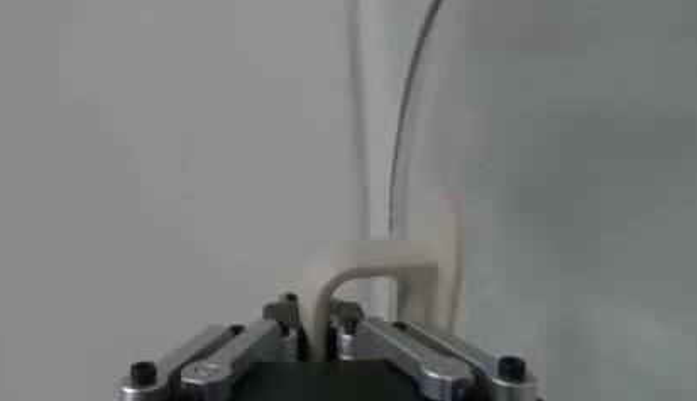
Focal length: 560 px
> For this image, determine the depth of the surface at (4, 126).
Depth: 0.435m.
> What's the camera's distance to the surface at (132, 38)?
About 0.443m from the camera.
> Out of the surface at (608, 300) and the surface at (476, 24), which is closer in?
The surface at (608, 300).
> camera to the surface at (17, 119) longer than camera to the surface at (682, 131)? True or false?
true
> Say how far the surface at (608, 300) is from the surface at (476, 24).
About 0.142m, straight-line.
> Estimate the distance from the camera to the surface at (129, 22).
Close to 0.440m.
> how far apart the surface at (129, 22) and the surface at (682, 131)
Approximately 0.407m.
